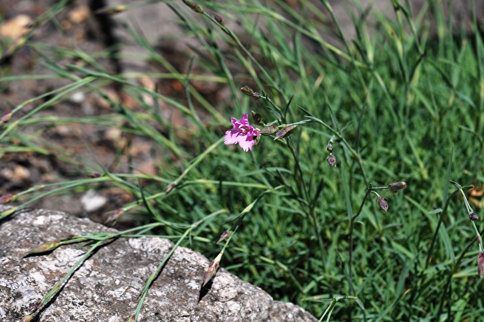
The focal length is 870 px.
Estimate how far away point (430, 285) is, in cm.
62.5
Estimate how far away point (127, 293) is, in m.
0.548
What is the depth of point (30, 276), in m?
0.541
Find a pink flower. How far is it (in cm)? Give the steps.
Position in the image: (241, 133)
Edges: (234, 117), (246, 150)
Size in pixels = √((246 - 234)² + (150 - 117)²) = 35 px
Physical size ≈ 2.0 cm
Distance = focal length · physical size / size in pixels = 870 · 2.0 / 35 = 49.7 cm
